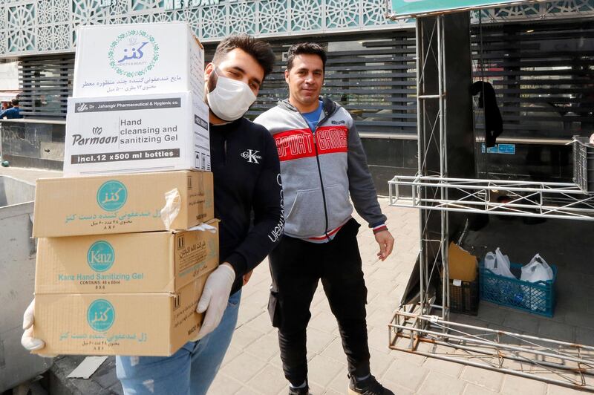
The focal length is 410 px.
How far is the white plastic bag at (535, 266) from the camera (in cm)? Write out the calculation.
Edges: (520, 275), (554, 275)
True span ~ 29.9 cm
Span in pixels = 554 - 520 = 34 px
Distance from the camera = focal length * true span / span in pixels = 410 * 29.9 / 34 = 360.6 cm
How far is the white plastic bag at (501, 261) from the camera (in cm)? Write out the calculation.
Edges: (486, 253), (515, 277)
True span ~ 34.4 cm
Span in pixels = sqrt((515 - 486)**2 + (277 - 253)**2) = 38 px
Distance from the camera = focal length * true span / span in pixels = 410 * 34.4 / 38 = 371.2 cm
